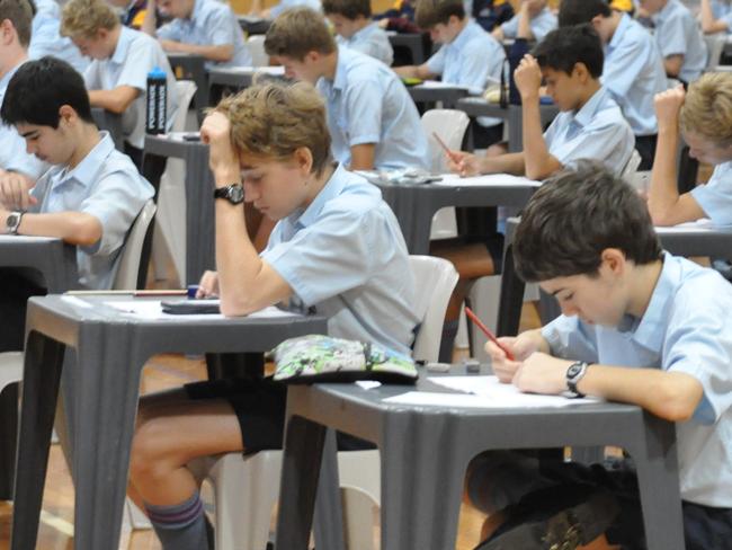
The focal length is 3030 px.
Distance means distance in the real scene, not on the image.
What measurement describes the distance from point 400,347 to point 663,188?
1.88 metres

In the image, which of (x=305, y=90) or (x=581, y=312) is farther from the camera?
(x=305, y=90)

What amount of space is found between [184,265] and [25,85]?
3.89m

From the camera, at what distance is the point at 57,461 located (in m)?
7.75

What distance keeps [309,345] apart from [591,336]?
2.00ft

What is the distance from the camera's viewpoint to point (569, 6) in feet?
40.5

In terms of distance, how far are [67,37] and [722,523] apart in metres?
9.57

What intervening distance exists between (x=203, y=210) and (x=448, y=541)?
18.7ft

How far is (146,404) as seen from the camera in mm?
5357

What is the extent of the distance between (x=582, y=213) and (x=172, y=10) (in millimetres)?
12035

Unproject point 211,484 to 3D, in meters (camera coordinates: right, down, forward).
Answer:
(-0.27, 0.37, 5.37)

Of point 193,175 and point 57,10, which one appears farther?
point 57,10

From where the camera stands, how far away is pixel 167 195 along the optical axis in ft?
35.7

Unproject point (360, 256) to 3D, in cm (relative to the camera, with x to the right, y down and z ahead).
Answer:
(-1, -3, 527)

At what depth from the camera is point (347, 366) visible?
13.7ft

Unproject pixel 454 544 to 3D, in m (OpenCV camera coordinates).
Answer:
(0.11, 0.35, 3.91)

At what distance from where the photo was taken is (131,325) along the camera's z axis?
4.96 m

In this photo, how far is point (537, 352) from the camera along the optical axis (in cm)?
453

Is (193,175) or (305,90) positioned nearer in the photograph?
(305,90)

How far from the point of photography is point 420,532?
12.7 ft

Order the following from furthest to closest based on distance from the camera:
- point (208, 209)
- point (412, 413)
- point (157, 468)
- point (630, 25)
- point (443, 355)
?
1. point (630, 25)
2. point (208, 209)
3. point (443, 355)
4. point (157, 468)
5. point (412, 413)

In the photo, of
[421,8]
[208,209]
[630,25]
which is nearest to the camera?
[208,209]

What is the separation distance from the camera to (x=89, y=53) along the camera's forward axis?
474 inches
